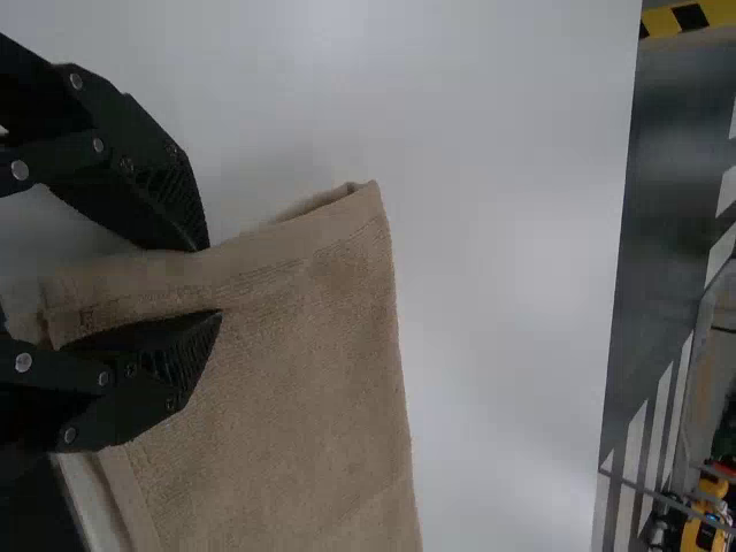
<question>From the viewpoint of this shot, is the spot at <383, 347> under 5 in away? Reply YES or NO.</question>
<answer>NO</answer>
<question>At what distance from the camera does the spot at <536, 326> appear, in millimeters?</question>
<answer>About 445 mm</answer>
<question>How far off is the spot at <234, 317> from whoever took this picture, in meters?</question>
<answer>About 0.214 m</answer>
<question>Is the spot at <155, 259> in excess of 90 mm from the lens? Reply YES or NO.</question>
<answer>YES</answer>
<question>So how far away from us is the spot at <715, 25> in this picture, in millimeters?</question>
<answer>About 1634 mm</answer>
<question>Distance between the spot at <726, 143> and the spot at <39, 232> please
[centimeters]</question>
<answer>About 664.4 cm</answer>
